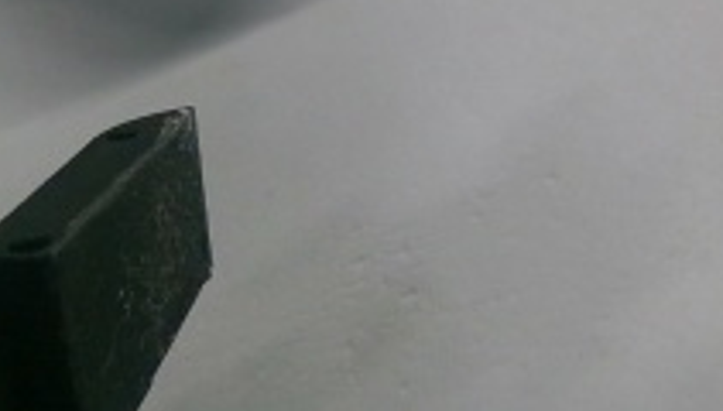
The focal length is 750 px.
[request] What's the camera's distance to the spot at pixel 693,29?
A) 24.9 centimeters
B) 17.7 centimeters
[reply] B
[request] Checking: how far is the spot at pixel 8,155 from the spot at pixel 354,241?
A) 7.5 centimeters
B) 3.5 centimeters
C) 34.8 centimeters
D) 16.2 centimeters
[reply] A
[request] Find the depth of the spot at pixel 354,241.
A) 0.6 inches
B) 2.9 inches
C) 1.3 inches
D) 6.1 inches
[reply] D
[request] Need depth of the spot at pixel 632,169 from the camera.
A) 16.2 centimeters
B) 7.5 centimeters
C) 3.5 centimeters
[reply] A
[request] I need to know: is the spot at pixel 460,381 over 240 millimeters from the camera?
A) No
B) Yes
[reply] A
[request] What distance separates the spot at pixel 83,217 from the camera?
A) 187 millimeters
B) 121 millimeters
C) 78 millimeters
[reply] C
